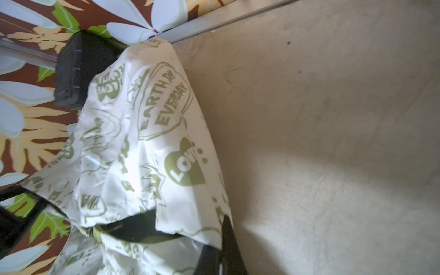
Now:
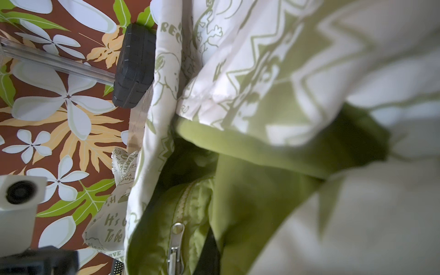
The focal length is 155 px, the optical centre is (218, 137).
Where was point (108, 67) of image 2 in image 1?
[42, 48]
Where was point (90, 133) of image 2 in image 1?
[24, 129]
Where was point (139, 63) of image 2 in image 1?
hidden
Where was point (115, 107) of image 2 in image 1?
[56, 96]
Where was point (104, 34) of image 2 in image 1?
[37, 26]
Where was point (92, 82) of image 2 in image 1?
[19, 62]
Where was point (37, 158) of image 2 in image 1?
out of view
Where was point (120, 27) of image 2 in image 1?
[63, 27]
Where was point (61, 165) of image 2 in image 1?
out of view
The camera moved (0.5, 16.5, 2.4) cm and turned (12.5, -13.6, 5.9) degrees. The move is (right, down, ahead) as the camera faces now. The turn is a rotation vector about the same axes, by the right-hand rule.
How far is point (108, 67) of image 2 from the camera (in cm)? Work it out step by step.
Match in image 1: (42, 48)
Lens distortion: small, but non-square pixels can throw off triangulation
Estimated depth: about 57.0 cm
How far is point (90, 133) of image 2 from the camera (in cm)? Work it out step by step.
Match in image 1: (24, 129)
Lens distortion: small
With the camera's turn undone = (24, 129) rotated by (-12.5, 13.6, -5.9) degrees = (97, 176)
Parallax in y = 176 - 133 = 43 px
Pixels from centre = 176 - 137 = 39 px
Depth = (focal length * move down - pixels from centre * move ahead) / parallax = (155 * 16.5 - 39 * 2.4) / 43 = (2557.5 - 93.6) / 43 = 2463.9 / 43 = 57.3 cm
